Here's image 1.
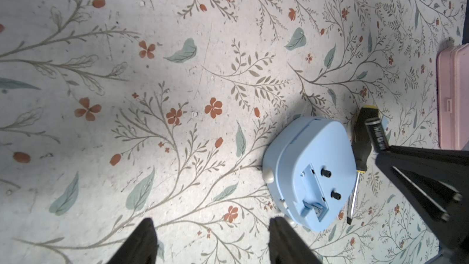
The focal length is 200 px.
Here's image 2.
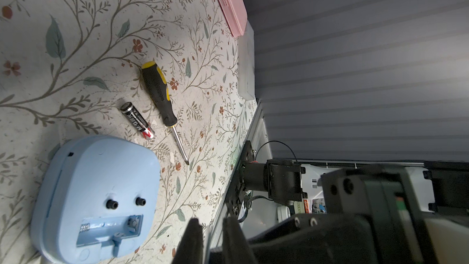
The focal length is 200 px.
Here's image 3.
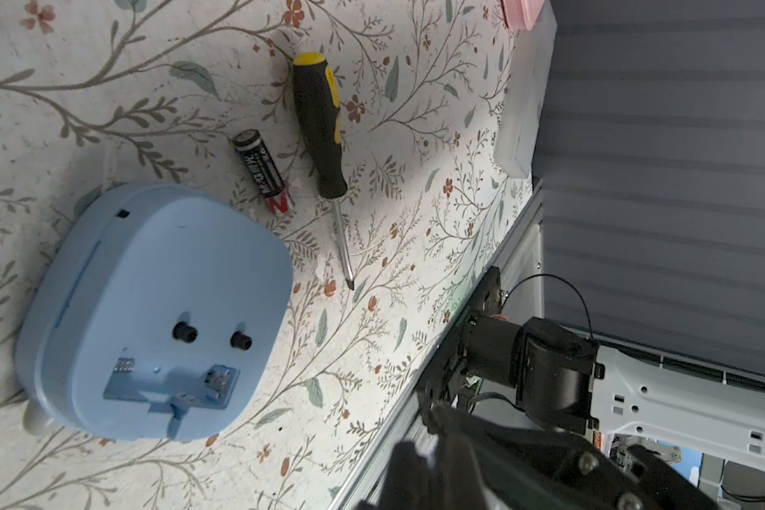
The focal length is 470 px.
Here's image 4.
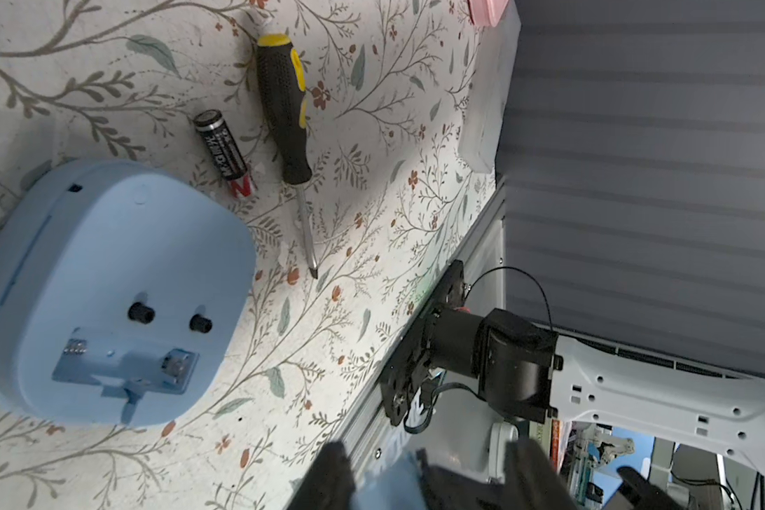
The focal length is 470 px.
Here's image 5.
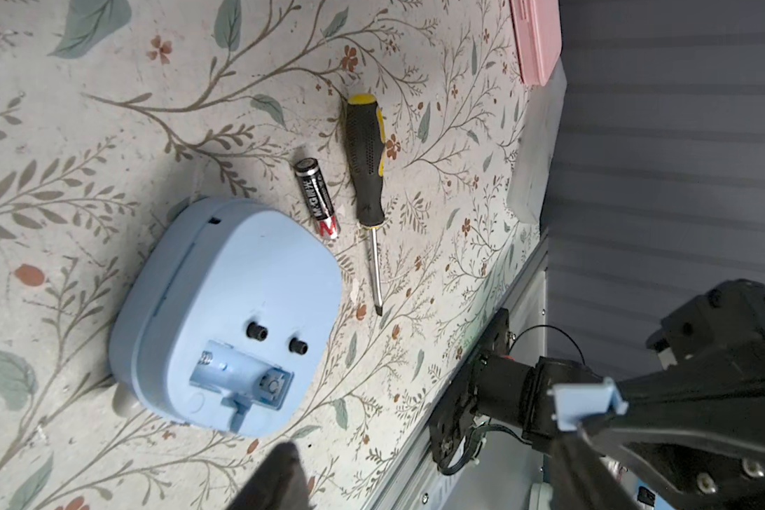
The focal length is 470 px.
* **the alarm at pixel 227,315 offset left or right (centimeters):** 7.9 to the left
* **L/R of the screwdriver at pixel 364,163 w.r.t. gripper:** left
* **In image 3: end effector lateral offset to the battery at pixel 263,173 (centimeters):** 8.3 to the left
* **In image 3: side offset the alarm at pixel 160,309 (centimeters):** 9.6 to the left
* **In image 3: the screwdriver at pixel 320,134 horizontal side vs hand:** left
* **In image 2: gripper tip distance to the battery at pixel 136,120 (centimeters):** 15.4
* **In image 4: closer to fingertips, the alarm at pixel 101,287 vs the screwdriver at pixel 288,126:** alarm
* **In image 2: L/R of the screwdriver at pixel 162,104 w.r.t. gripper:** left
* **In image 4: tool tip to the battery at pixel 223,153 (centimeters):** 18.8
